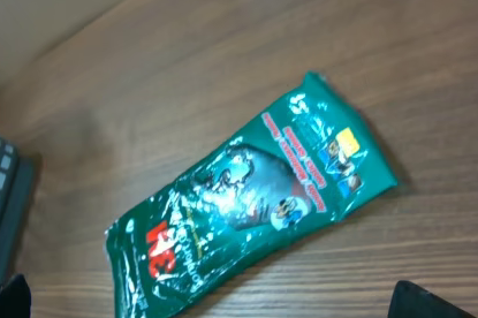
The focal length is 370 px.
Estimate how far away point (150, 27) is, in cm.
60.2
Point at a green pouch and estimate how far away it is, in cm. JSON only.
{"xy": [298, 168], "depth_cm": 31.6}
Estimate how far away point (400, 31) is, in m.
0.32
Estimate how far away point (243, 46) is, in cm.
44.4
